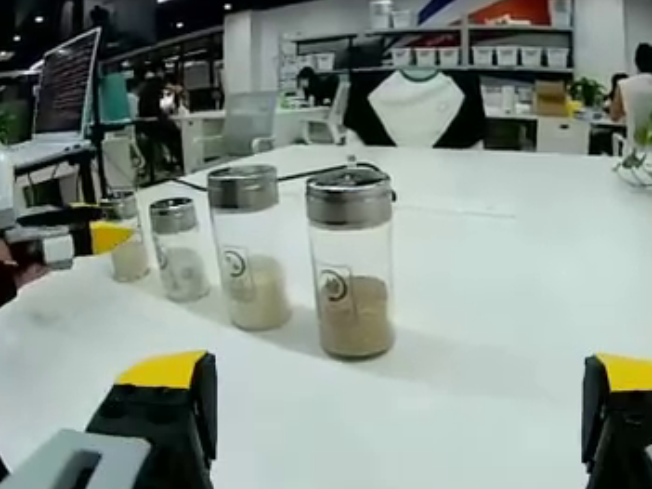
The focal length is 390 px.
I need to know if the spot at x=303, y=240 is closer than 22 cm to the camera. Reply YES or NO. NO
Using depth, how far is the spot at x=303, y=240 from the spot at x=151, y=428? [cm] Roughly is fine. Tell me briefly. It comes to 41 cm.
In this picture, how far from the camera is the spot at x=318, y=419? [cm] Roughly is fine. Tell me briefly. 21 cm, roughly.
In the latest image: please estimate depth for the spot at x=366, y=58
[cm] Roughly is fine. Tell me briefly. 358 cm or so.
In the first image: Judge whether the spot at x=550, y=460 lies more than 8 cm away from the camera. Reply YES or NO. YES
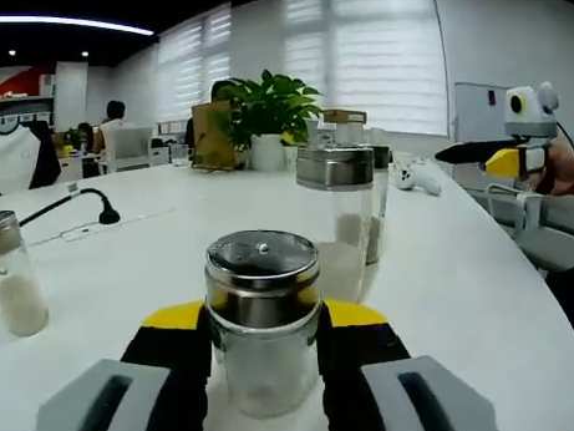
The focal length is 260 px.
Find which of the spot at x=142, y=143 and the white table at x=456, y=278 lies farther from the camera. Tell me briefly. The spot at x=142, y=143, it's more distant.
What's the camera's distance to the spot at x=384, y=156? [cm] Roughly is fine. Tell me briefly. Somewhere near 23 cm.
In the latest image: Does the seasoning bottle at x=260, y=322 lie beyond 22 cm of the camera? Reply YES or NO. NO
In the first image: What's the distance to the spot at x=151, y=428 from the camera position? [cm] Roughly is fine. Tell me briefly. Close to 8 cm.
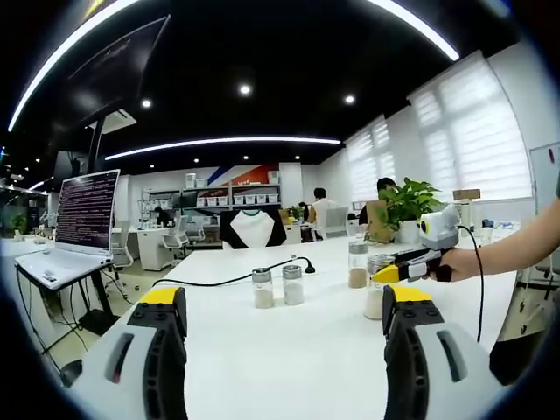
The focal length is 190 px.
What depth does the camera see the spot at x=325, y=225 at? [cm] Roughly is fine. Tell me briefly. About 273 cm from the camera.
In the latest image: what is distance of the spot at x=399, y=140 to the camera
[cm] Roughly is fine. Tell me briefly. I'd estimate 249 cm.
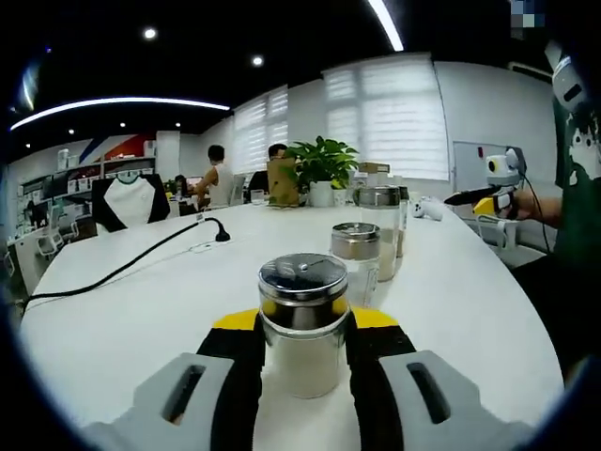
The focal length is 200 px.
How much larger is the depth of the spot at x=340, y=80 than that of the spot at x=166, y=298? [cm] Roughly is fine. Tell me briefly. It's 210 cm deeper.
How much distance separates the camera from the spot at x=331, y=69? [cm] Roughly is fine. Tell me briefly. It's about 230 cm away.
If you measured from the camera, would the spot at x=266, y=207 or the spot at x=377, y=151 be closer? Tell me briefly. The spot at x=266, y=207, it seems.
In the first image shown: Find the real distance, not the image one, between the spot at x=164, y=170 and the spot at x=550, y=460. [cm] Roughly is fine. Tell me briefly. ~470 cm
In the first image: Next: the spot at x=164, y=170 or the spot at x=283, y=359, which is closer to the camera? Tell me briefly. Should be the spot at x=283, y=359.
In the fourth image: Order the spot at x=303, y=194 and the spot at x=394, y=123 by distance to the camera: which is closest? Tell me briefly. Going with the spot at x=303, y=194.
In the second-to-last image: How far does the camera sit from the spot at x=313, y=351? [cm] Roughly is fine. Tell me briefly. Roughly 21 cm.
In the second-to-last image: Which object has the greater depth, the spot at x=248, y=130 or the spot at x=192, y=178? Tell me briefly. The farther one is the spot at x=192, y=178.
